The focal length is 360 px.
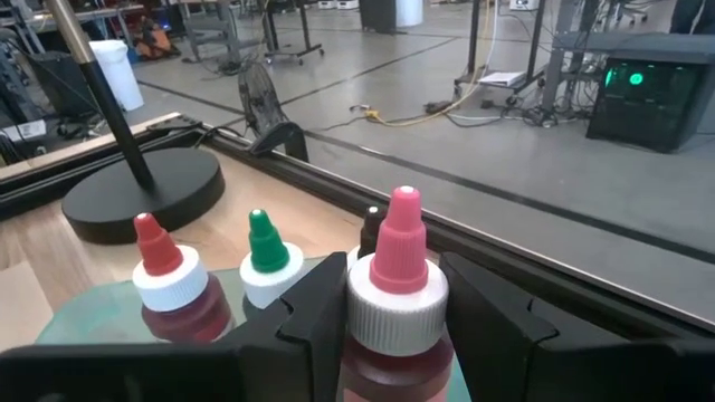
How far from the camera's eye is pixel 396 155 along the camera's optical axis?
7.604ft

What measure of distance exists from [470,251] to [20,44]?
4.505 meters

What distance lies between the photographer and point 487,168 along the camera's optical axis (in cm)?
209.4

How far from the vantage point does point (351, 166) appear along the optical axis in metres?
2.257

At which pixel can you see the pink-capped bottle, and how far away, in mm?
[397, 293], 90 mm

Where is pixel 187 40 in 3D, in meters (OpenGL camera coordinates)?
(-2.305, 2.181, -4.837)

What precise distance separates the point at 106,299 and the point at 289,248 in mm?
114

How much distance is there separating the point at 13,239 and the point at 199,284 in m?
0.336

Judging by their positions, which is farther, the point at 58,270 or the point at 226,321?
the point at 58,270

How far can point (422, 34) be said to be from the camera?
4861 millimetres

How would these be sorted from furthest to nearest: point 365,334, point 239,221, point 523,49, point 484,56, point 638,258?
point 523,49 > point 484,56 > point 638,258 > point 239,221 > point 365,334

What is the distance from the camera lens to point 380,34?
17.420 ft

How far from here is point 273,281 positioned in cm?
14.4

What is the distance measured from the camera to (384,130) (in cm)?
267.4

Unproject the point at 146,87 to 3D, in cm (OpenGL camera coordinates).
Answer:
(-244.5, 133.2, -415.4)

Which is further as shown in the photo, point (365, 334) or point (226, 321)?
point (226, 321)

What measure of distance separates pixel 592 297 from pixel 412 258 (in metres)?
0.191

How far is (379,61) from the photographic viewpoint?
4.219 m

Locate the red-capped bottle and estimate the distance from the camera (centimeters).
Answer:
(168, 284), 14.8 centimeters
